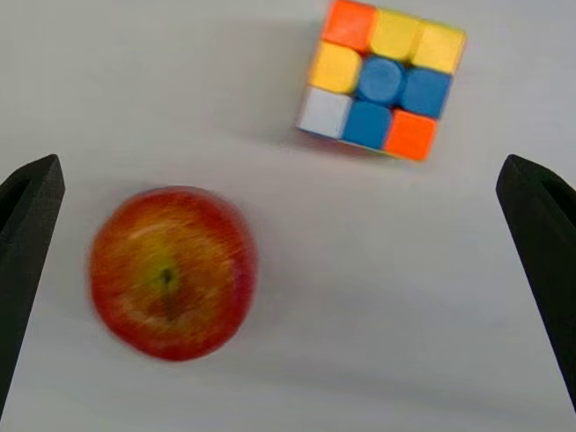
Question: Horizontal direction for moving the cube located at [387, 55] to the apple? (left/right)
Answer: left

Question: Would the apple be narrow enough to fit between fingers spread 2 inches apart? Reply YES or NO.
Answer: NO

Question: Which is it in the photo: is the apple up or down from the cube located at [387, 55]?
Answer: down

